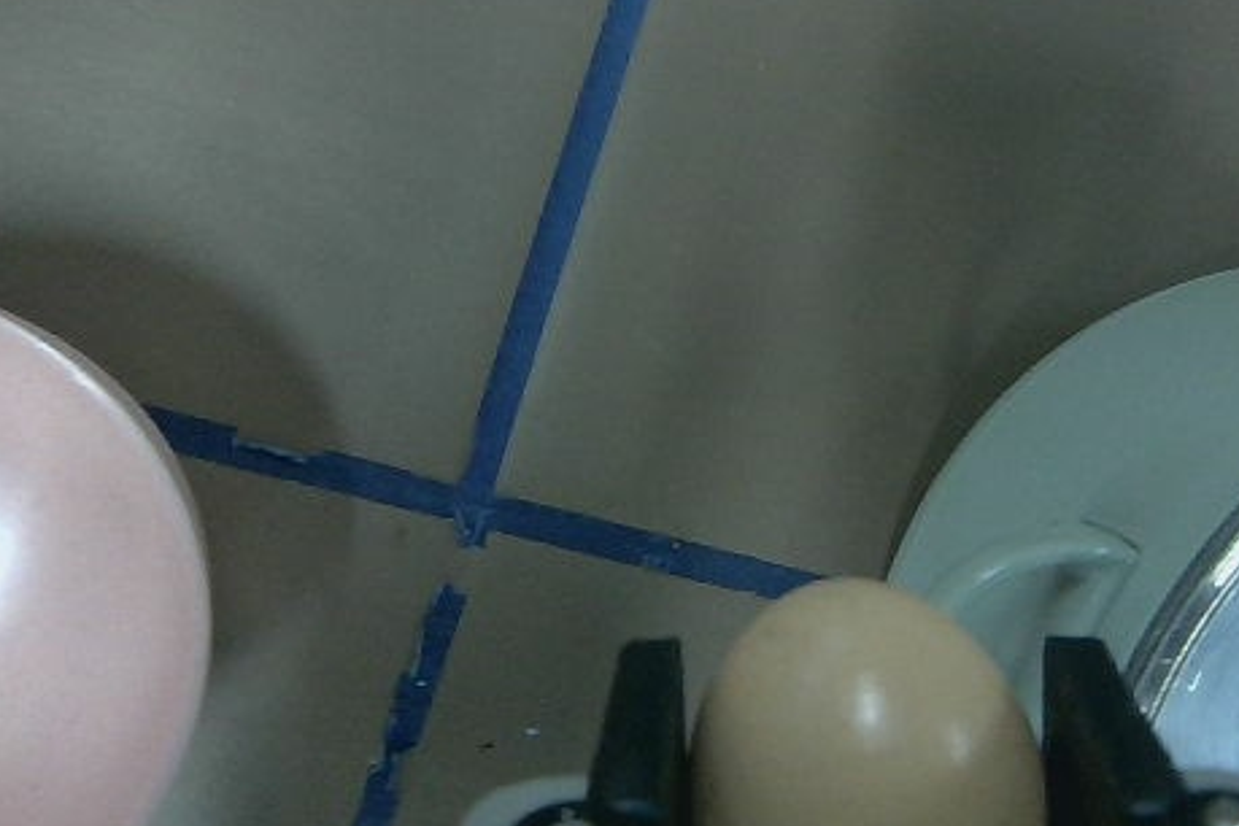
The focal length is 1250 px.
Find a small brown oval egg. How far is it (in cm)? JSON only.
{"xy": [867, 776], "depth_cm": 13.5}
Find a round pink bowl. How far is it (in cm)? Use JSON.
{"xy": [49, 595], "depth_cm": 28.9}
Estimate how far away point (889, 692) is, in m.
0.140
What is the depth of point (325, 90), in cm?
31.6
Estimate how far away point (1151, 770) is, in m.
0.124
